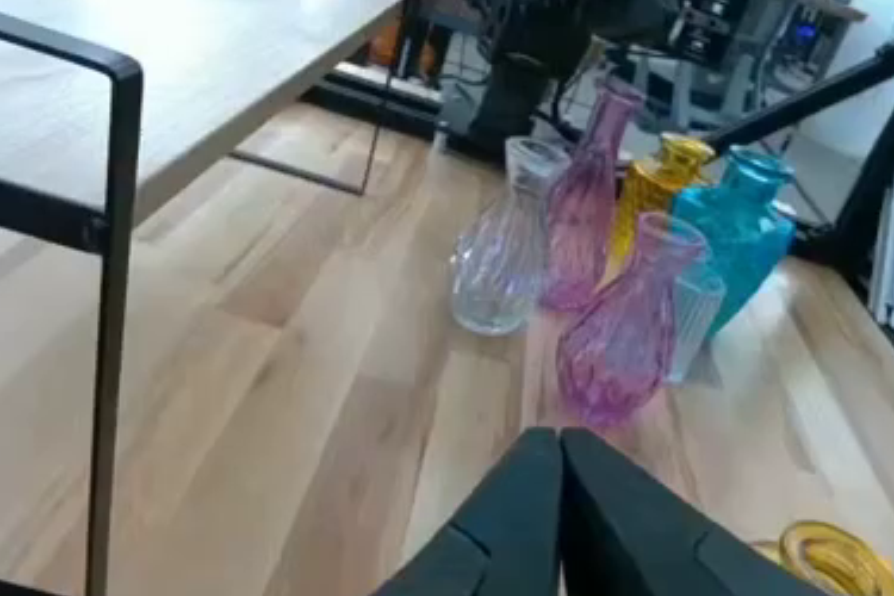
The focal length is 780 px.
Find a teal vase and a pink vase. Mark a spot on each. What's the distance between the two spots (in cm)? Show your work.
Teal vase: at (733, 213), depth ≈ 50.3 cm
Pink vase: at (616, 344), depth ≈ 39.8 cm
Gap in the image plane ≈ 12.5 cm
Depth gap = 50.3 - 39.8 = 10.5 cm
Total distance = sqrt(gap in the image plane^2 + depth gap^2) = sqrt(12.5^2 + 10.5^2) = 16.3 cm
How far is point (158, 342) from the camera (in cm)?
37.0
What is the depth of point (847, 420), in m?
0.511
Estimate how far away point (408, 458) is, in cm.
35.2
